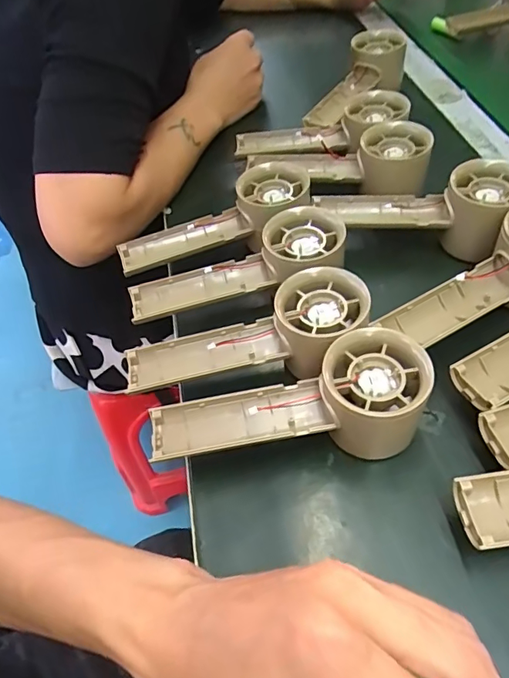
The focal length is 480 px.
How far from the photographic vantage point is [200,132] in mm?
486

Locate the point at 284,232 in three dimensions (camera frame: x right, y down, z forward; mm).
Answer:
(22, -77, 344)

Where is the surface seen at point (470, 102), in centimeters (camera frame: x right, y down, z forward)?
(23.0, -25.2, 50.8)

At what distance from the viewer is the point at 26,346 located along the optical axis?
1.425 metres

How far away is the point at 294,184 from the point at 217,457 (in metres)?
0.217

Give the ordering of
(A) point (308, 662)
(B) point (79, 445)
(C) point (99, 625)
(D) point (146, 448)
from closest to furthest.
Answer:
1. (A) point (308, 662)
2. (C) point (99, 625)
3. (D) point (146, 448)
4. (B) point (79, 445)

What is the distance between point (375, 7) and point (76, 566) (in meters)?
0.797

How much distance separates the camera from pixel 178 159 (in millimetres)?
464

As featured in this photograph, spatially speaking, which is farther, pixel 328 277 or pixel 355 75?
pixel 355 75

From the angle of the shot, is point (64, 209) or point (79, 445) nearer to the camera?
point (64, 209)

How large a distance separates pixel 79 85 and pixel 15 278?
142.6 centimetres

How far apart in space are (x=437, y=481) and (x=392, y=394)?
0.208 feet

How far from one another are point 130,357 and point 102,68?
21.9 cm

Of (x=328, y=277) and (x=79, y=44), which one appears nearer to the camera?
(x=328, y=277)

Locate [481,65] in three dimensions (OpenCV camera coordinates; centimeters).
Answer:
(31.5, -38.0, 66.2)

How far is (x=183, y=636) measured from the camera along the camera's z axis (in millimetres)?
180

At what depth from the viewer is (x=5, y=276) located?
1.634m

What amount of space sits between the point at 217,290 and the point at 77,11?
27.1 centimetres

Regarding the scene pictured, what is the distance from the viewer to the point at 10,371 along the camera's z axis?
4.528ft

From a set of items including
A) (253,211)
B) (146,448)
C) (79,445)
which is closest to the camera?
(253,211)

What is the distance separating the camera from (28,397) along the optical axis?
1324 millimetres

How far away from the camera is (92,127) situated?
43.3 cm

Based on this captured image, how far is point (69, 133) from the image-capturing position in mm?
440
